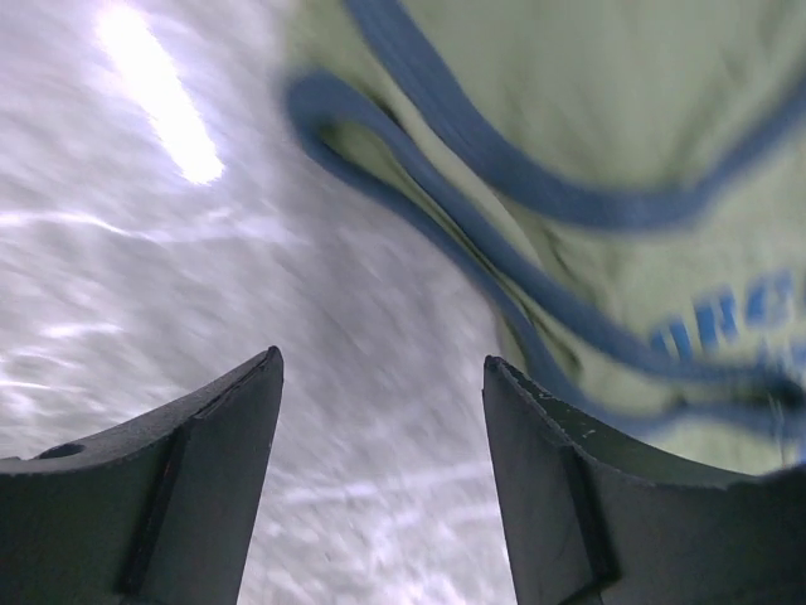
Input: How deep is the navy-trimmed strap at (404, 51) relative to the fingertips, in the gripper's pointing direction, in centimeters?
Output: 9.1cm
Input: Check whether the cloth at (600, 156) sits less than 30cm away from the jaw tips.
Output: Yep
